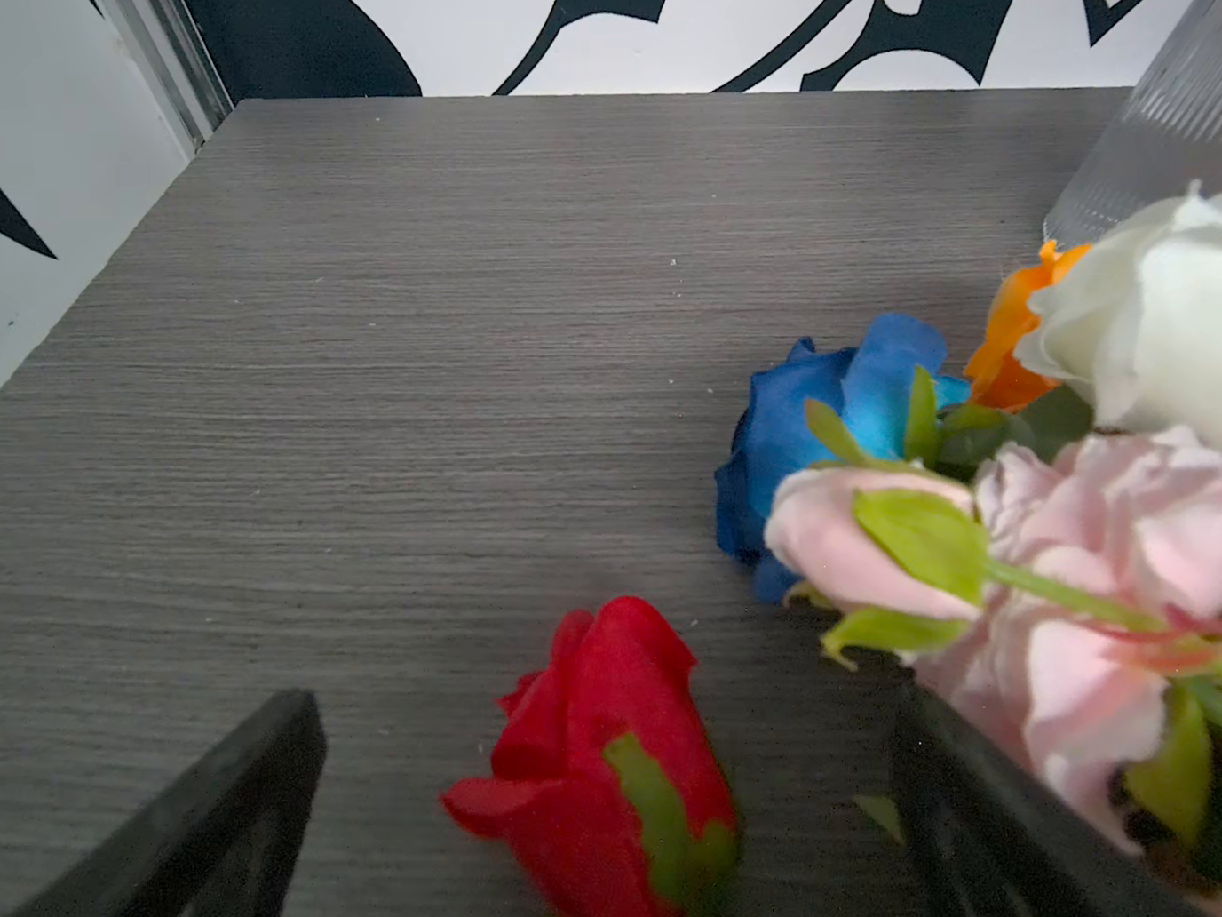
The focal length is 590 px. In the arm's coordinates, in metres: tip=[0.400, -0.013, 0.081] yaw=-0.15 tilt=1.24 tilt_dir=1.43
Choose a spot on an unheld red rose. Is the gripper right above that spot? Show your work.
Unheld red rose: at (599, 764)
Going straight down, the gripper lands at: (593, 757)
Gap right in the image ≈ 0.001 m
Gap up in the image ≈ -0.001 m
Image right, in the arm's axes = (cos(yaw), sin(yaw)) = (cos(-0.15), sin(-0.15)) = (0.989, -0.149)
Image up, in the arm's axes = (-sin(yaw), cos(yaw)) = (0.149, 0.989)
Move = gap right × image right + gap up × image up = 0.001 × (0.989, -0.149) + (-0.001) × (0.149, 0.989) = (0.001, -0.001) m
Goal = tip + move = (0.400, -0.013) + (0.001, -0.001) = (0.401, -0.014) m
Length of the move = √(0.001² + (-0.001)²) = 0.001 m
Lined up (within 0.02 m)? 0.001 < 0.02, so yes
